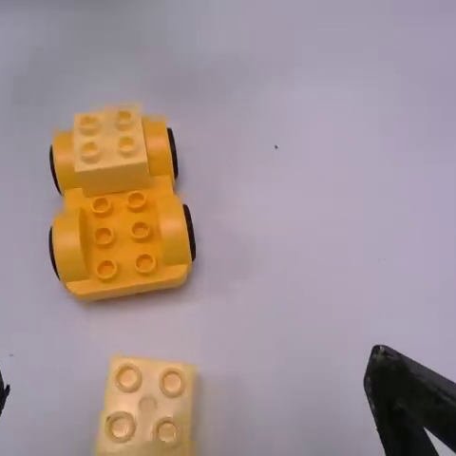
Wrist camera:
how do i move the hand so it points straight at the block located at [145, 417], left/right and up/down
A) left by 0.01 m; down by 0.04 m
B) left by 0.01 m; up by 0.04 m
Answer:
A) left by 0.01 m; down by 0.04 m
If the end effector travels 0.03 m straight along where it's pointed, does it stop short of the block located at [145, 417]?
A) No
B) Yes
Answer:
A) No
How far would my fingertips travel in a straight line to get to the yellow assembly located at [122, 239]?
A) 0.08 m
B) 0.03 m
C) 0.13 m
D) 0.05 m
Answer:
A) 0.08 m
